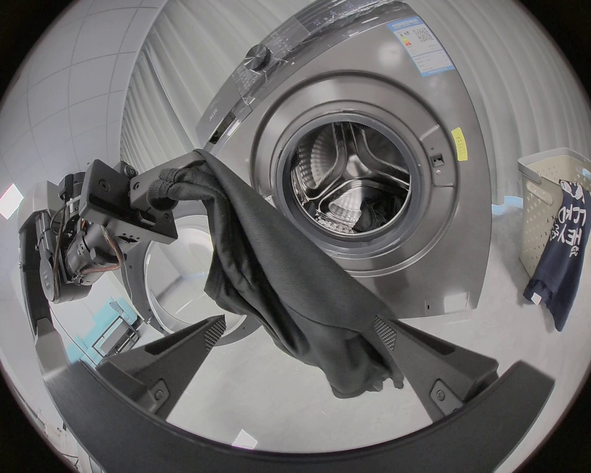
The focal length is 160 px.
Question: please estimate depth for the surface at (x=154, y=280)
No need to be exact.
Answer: 28cm

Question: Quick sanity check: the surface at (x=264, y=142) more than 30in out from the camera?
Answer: Nope

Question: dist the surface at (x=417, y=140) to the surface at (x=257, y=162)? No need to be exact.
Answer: 34cm

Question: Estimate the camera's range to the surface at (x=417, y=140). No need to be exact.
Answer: 20cm

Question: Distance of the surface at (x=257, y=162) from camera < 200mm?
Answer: Nope

